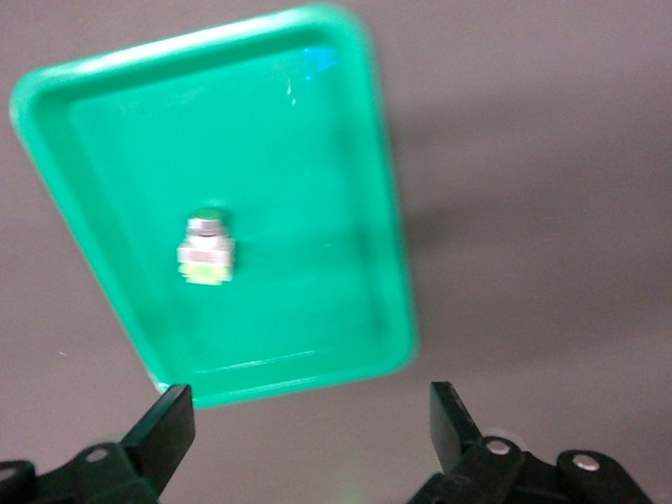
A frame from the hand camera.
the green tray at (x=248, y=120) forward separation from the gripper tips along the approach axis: 178 mm
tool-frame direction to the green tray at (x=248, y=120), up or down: up
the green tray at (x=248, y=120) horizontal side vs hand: left
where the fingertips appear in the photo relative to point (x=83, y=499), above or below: above
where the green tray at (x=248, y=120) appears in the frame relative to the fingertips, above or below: above
